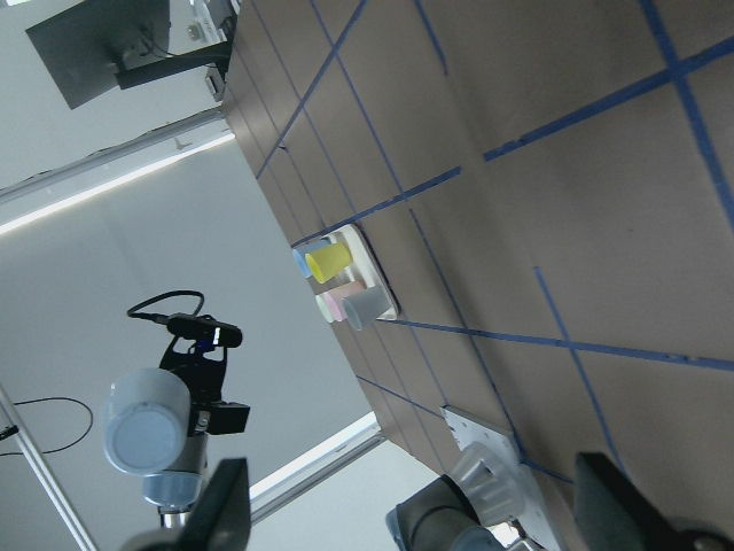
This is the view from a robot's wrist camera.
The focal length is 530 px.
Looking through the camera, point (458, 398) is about 102.6 centimetres away.
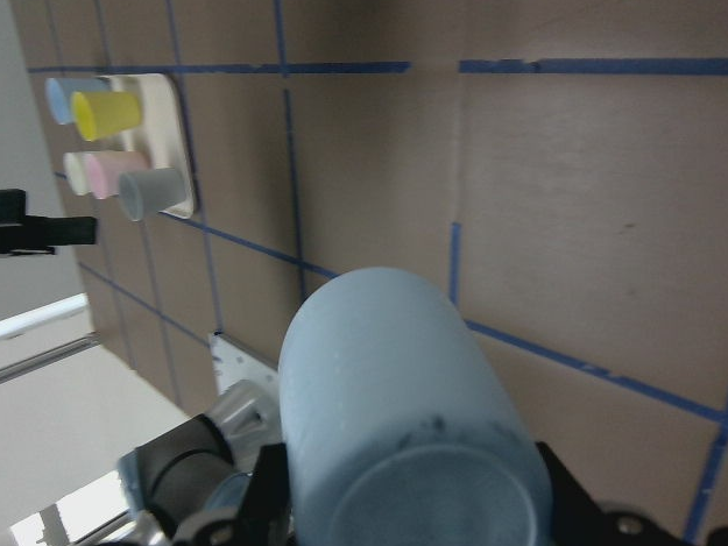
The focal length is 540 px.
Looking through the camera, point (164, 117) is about 82.7 centimetres away.
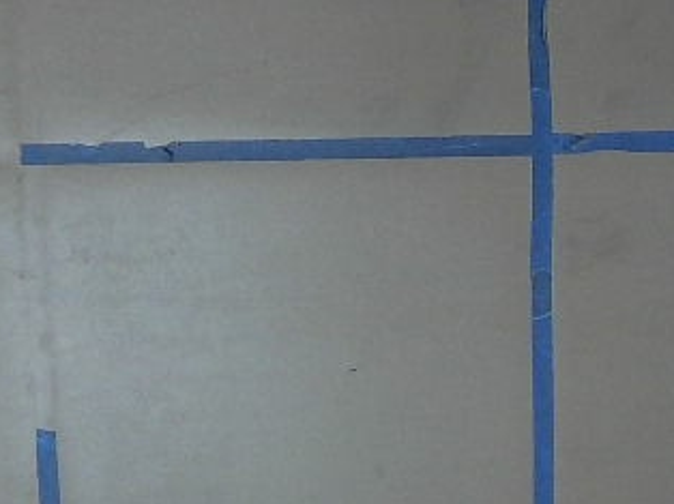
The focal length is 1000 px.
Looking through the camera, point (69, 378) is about 51.4 centimetres away.
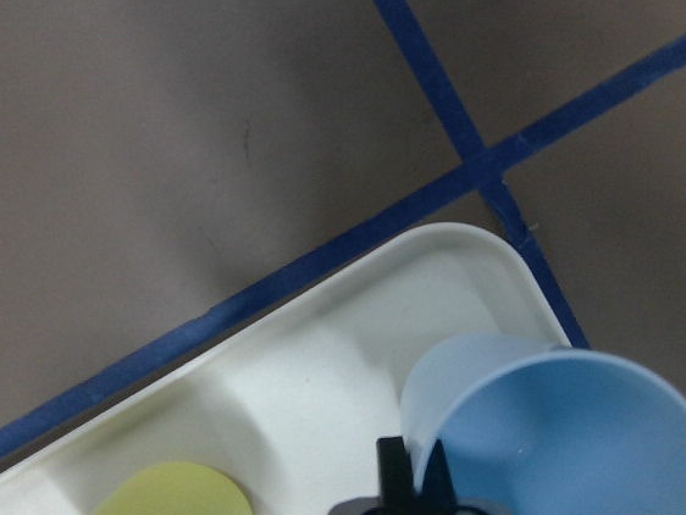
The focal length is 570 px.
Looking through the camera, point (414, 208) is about 20.8 centimetres away.
